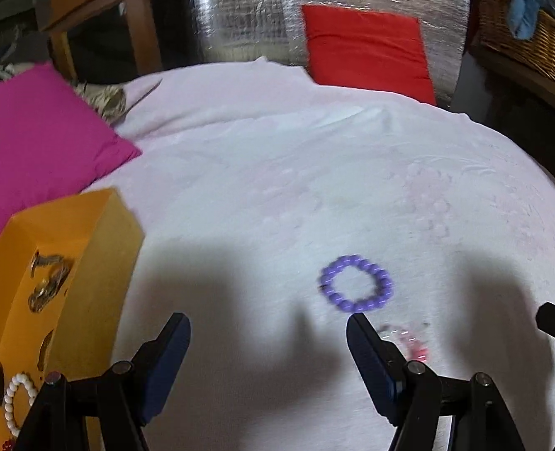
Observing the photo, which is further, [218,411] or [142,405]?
[218,411]

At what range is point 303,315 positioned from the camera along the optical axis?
16.7 cm

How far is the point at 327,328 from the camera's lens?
0.159m

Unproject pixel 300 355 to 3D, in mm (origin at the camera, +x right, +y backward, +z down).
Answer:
(15, -147, 82)

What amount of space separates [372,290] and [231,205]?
0.498 ft

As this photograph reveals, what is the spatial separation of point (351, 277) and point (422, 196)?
0.467 ft

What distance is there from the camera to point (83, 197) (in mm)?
177

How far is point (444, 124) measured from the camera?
0.436 meters

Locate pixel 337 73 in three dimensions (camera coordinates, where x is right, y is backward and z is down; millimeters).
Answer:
(170, -606, -426)

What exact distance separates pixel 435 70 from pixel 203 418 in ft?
3.704

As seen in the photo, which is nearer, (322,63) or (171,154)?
(171,154)

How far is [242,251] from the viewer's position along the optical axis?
0.207m

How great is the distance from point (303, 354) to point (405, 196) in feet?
0.647

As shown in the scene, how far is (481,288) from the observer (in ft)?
0.548

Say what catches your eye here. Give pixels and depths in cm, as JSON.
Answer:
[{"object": "white bed", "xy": [267, 164], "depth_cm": 29.7}, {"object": "orange box", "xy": [101, 256], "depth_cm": 15.1}]

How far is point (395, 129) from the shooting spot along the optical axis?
382 mm

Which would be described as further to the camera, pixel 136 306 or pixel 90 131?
pixel 90 131

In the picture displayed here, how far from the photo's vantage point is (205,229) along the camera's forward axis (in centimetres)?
22.6
